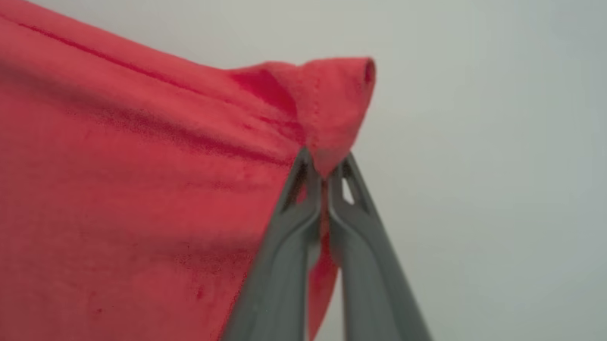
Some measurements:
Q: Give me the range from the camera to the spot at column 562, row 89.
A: About 26.8 cm.
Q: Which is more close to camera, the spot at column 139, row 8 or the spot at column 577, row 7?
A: The spot at column 577, row 7.
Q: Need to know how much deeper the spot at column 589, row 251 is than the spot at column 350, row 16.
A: About 5.6 cm.
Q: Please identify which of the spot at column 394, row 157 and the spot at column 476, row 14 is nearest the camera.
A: The spot at column 476, row 14.
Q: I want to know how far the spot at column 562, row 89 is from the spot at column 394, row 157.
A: About 13.8 cm.
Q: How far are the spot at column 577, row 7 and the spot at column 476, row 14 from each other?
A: About 7.6 cm.
